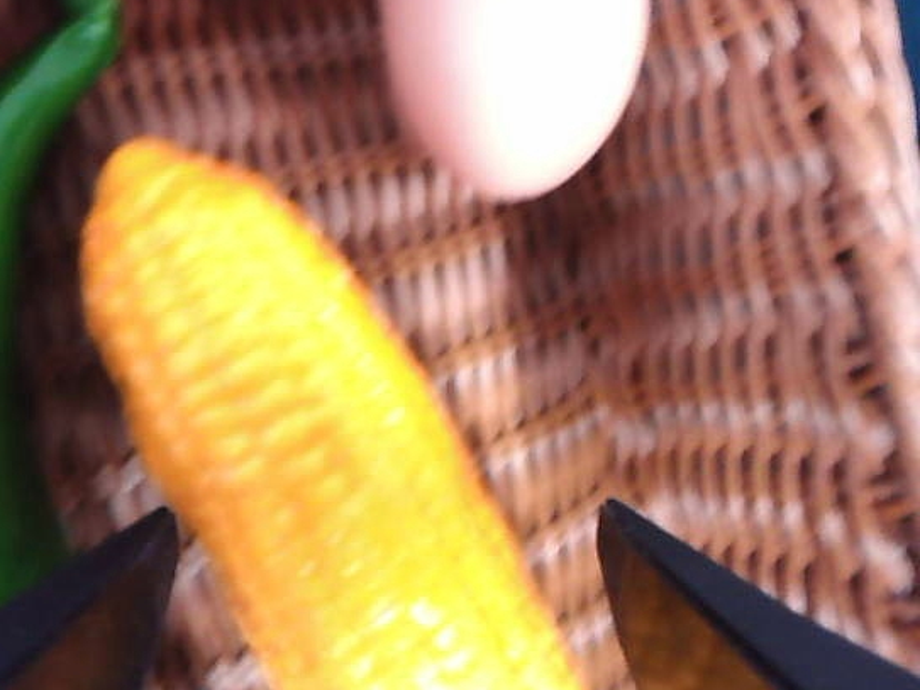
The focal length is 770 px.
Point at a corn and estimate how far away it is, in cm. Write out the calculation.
Pixel: (329, 494)
Opposite edges: (199, 538), (439, 402)
Apparent size = √((439 - 199)² + (538 - 402)²) = 276 px
Physical size ≈ 4.2 cm
Distance = focal length · physical size / apparent size = 770 · 4.2 / 276 = 11.7 cm
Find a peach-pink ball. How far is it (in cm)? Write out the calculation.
Pixel: (514, 51)
Opposite edges: (388, 66), (639, 66)
Apparent size = 639 - 388 = 251 px
Physical size ≈ 4.2 cm
Distance = focal length · physical size / apparent size = 770 · 4.2 / 251 = 12.9 cm
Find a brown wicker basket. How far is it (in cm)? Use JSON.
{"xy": [717, 373], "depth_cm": 14.4}
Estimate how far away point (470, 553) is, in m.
0.12
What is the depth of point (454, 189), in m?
0.16
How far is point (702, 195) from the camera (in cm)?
13.7
